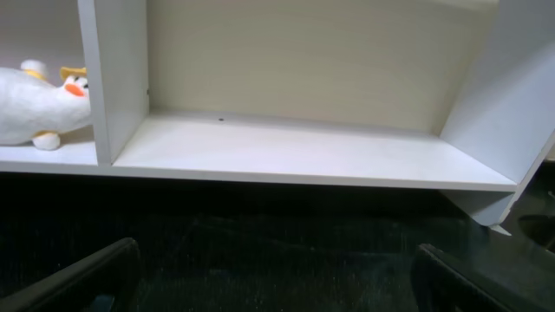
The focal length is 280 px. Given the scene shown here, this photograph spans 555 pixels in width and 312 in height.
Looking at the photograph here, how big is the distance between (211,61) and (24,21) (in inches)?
9.79

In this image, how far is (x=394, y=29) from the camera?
45.7cm

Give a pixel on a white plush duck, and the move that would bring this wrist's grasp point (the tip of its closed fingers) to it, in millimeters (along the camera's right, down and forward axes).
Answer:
[39, 99], offset (-247, -93, 194)

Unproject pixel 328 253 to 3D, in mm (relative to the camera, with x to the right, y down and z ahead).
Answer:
(64, 115, 345)

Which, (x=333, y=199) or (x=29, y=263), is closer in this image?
(x=29, y=263)

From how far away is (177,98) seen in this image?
0.462 meters

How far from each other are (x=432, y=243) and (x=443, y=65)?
0.310m

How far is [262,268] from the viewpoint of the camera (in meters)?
0.312

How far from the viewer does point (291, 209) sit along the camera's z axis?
0.417 metres

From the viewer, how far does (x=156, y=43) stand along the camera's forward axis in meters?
0.423

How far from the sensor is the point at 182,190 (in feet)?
1.399

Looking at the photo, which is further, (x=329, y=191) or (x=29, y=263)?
(x=329, y=191)

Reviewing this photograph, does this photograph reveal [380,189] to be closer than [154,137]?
No

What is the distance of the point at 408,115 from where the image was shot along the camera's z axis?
53.1cm

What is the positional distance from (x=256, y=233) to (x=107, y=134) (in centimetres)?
20.2

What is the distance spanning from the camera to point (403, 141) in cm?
48.2

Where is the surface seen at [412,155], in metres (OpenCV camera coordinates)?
(0.208, -0.005, 0.432)

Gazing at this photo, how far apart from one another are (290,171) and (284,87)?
19.9 centimetres
